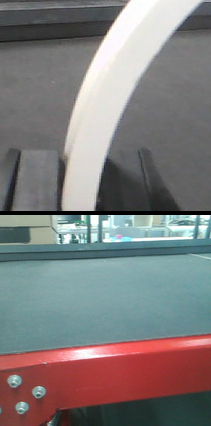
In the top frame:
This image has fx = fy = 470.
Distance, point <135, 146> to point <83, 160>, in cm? 63.6 cm
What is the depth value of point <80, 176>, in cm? 9.9 cm
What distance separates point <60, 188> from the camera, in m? 0.100 m
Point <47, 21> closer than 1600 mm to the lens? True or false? true
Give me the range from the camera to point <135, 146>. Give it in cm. 73.1 cm
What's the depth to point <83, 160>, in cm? 9.9 cm
